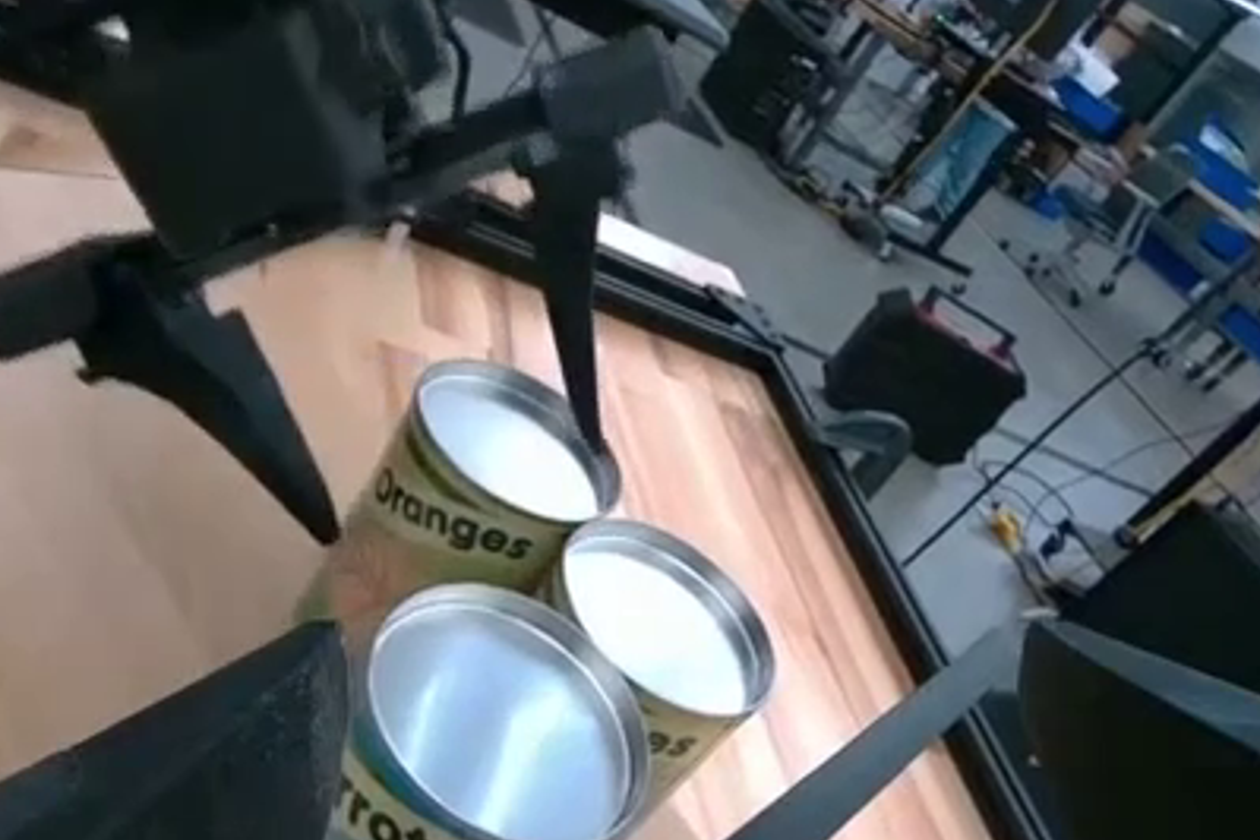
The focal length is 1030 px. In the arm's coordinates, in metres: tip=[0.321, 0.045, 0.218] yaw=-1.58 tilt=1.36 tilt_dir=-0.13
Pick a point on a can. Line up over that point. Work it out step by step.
Can: at (497, 746)
Spot straight below the gripper: below the image
Offset right in the image ≈ 0.012 m
Offset up in the image ≈ 0.060 m
Image right, in the arm's axes = (cos(yaw), sin(yaw)) = (cos(-1.58), sin(-1.58)) = (-0.009, -1.000)
Image up, in the arm's axes = (-sin(yaw), cos(yaw)) = (1.000, -0.009)
Move = offset right × image right + offset up × image up = 0.012 × (-0.009, -1.000) + 0.060 × (1.000, -0.009) = (0.060, -0.013) m
New position = tip + move = (0.321, 0.045) + (0.060, -0.013) = (0.381, 0.032) m
Length of the move = √(0.060² + (-0.013)²) = 0.061 m
Lined up before moving (within 0.02 m)? 0.061 ≥ 0.02, so no
